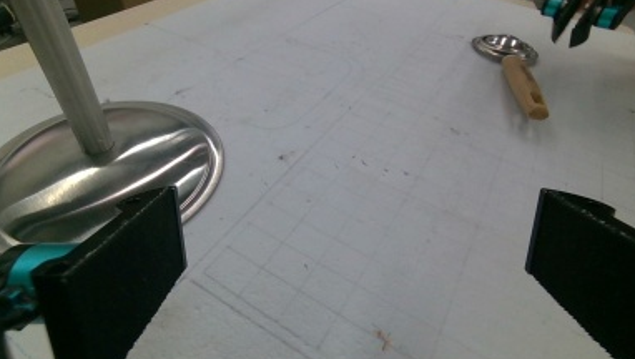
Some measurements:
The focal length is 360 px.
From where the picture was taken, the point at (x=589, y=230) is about 0.08 meters away.
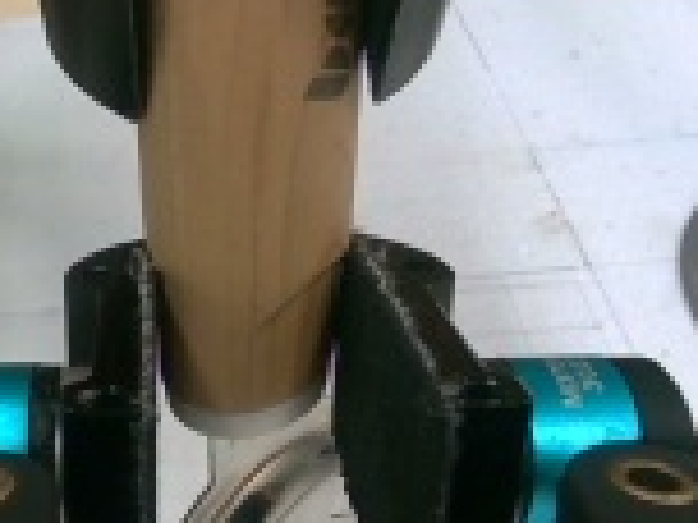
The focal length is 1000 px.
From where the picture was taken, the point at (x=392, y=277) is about 0.10 meters away.
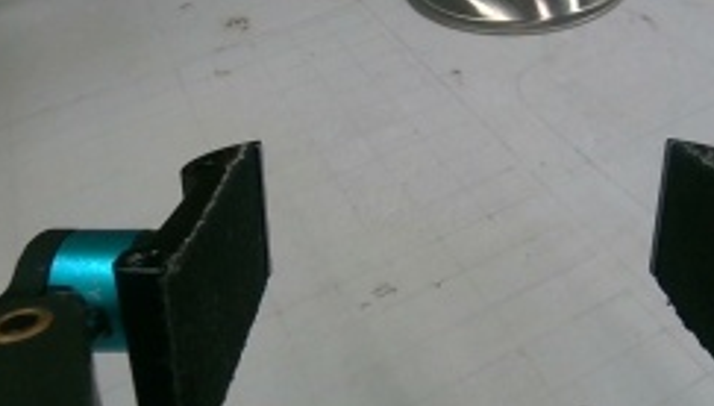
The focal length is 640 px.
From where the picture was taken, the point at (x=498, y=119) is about 0.31 meters away.
